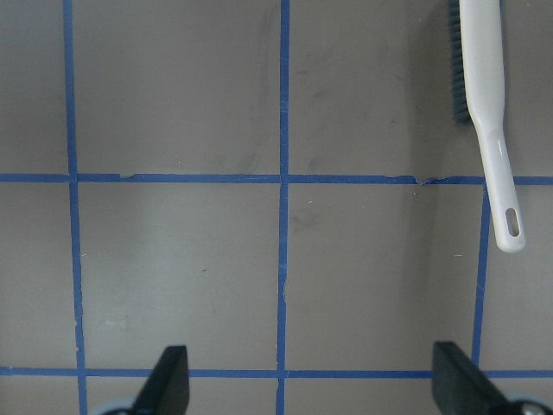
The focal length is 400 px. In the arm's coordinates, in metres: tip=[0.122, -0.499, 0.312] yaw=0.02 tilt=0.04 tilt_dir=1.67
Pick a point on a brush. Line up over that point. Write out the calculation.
Brush: pixel (483, 104)
Going straight down, the gripper lands at: (290, 243)
Error right in the picture ≈ 0.197 m
Error up in the picture ≈ 0.147 m
Picture right, in the arm's axes = (cos(yaw), sin(yaw)) = (cos(0.02), sin(0.02)) = (1.000, 0.020)
Picture up, in the arm's axes = (-sin(yaw), cos(yaw)) = (-0.020, 1.000)
Move = error right × picture right + error up × picture up = 0.197 × (1.000, 0.020) + 0.147 × (-0.020, 1.000) = (0.194, 0.151) m
Goal = tip + move = (0.122, -0.499) + (0.194, 0.151) = (0.316, -0.348) m
Distance to move = √(0.194² + 0.151²) = 0.246 m
Lined up before moving (within 0.02 m)? 0.246 ≥ 0.02, so no
